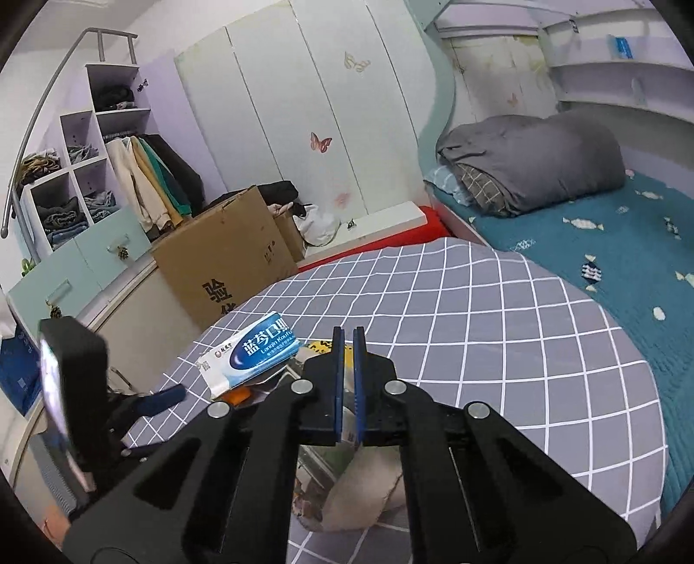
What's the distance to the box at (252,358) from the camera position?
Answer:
26.7 cm.
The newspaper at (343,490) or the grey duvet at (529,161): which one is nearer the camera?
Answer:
The newspaper.
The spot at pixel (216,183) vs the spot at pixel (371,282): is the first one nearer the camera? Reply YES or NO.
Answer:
NO.
